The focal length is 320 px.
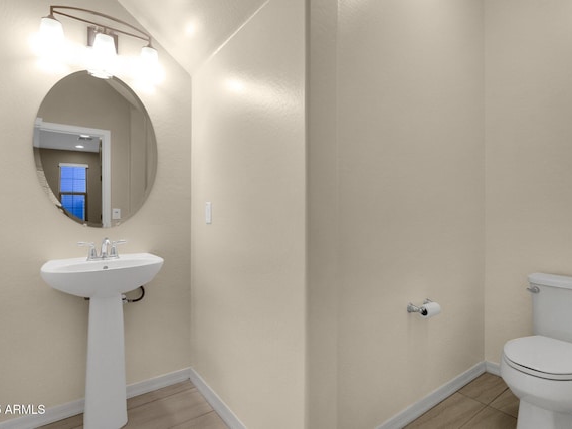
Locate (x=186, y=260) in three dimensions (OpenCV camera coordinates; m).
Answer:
(-0.71, 0.33, 2.29)

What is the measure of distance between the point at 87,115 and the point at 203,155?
71 cm

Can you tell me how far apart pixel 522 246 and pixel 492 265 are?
0.23 meters

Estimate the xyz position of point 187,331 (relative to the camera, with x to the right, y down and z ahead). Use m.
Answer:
(-0.70, 0.83, 2.29)

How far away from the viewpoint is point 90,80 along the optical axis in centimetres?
194

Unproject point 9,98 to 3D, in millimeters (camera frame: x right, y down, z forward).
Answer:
(-1451, -607, 1720)

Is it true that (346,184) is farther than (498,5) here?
No

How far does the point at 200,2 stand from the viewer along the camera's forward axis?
171cm

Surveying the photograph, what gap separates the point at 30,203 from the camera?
1785 mm

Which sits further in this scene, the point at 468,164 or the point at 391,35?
the point at 468,164

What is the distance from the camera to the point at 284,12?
1346 millimetres

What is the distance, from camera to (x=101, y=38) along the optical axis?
6.13ft

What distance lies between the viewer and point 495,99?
214cm

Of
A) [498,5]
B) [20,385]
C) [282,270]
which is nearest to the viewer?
[282,270]

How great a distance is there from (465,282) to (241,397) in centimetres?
153

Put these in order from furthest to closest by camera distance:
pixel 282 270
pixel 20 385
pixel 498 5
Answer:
pixel 498 5
pixel 20 385
pixel 282 270

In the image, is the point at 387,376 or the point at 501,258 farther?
the point at 501,258

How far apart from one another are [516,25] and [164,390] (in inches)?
130

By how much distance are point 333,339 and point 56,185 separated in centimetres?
174

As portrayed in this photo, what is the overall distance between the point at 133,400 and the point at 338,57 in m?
2.28

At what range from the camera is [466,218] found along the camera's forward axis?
205 centimetres

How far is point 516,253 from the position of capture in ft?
6.73

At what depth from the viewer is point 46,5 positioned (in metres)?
1.82
